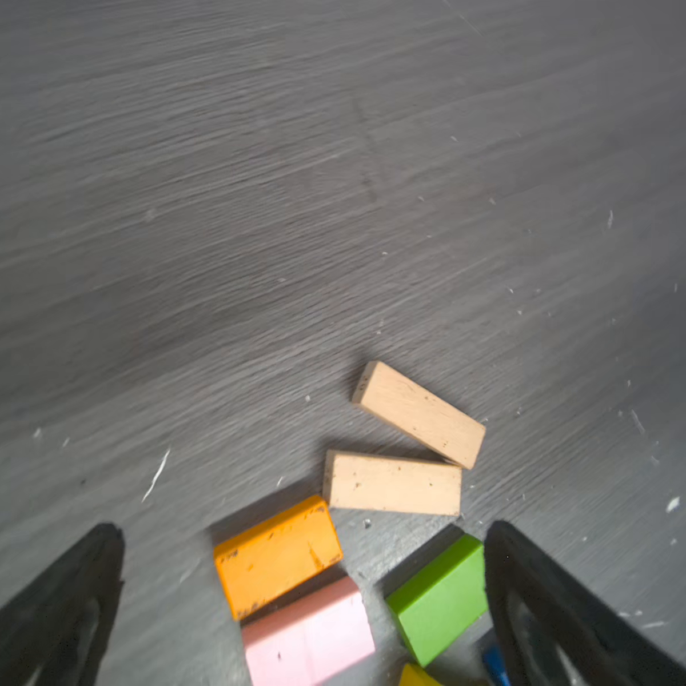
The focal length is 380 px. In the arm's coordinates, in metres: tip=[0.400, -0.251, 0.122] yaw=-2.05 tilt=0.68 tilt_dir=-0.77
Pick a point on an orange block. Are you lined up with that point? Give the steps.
Orange block: pixel (277, 555)
Spot straight below the gripper: (247, 474)
Gap right in the image: about 0.014 m
Gap up in the image: about -0.033 m
Image right, in the arm's axes = (cos(yaw), sin(yaw)) = (cos(-2.05), sin(-2.05)) = (-0.461, -0.887)
Image up, in the arm's axes = (-sin(yaw), cos(yaw)) = (0.887, -0.461)
Move = gap right * image right + gap up * image up = 0.014 * (-0.461, -0.887) + (-0.033) * (0.887, -0.461) = (-0.036, 0.003) m
Goal = tip + move = (0.400, -0.251) + (-0.036, 0.003) = (0.364, -0.248) m
Length of the move = sqrt((-0.036)^2 + 0.003^2) = 0.036 m
Lined up (within 0.02 m)? 0.036 >= 0.02, so no
